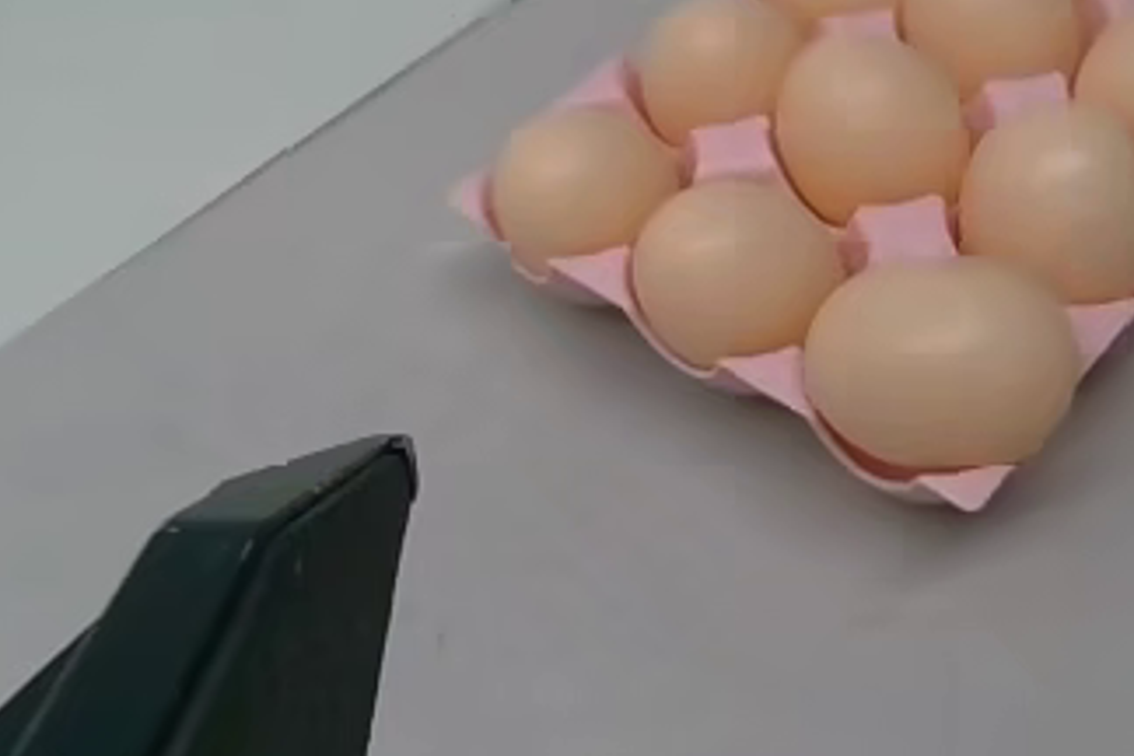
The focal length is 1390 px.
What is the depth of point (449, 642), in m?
0.25
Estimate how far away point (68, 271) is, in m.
0.33
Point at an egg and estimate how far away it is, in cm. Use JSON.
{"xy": [939, 358], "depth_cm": 23.9}
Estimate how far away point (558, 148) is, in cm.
27.8
